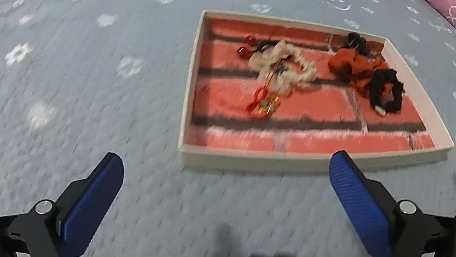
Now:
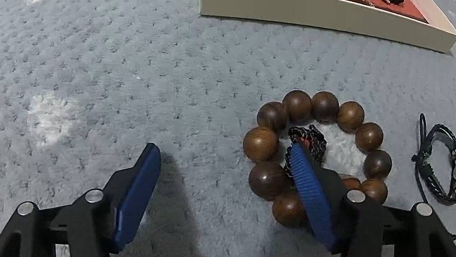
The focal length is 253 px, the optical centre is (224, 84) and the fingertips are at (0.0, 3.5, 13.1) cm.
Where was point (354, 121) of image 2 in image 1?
out of view
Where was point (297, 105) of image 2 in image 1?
out of view
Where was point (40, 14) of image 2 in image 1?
[43, 145]
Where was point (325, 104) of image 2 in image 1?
out of view
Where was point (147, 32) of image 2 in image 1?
[135, 189]
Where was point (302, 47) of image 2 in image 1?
[276, 199]
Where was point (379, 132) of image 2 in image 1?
out of view
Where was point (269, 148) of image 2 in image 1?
out of view
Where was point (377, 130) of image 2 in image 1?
out of view
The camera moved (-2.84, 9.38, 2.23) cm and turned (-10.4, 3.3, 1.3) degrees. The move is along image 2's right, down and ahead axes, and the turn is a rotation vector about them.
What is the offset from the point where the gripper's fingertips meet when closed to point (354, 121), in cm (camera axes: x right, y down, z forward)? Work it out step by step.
In image 1: out of view, so can't triangulate
Depth ≈ 14.6 cm
Right of the camera ≈ 8.4 cm
Down from the camera ≈ 2.4 cm
Offset = (right, down, depth) - fingertips = (8.4, 2.4, 14.6) - (0.0, 3.5, 13.1) = (8.4, -1.1, 1.5) cm
Between the fingers? no
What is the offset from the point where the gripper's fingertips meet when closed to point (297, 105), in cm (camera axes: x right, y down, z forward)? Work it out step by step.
In image 1: out of view, so can't triangulate
Depth ≈ 14.6 cm
Right of the camera = (x - centre x) * depth / focal length = (297 - 224) * 14.6 / 253 = 4.2 cm
Down from the camera = (y - centre y) * depth / focal length = (105 - 84) * 14.6 / 253 = 1.2 cm
Offset = (right, down, depth) - fingertips = (4.2, 1.2, 14.6) - (0.0, 3.5, 13.1) = (4.2, -2.3, 1.5) cm
Between the fingers? no
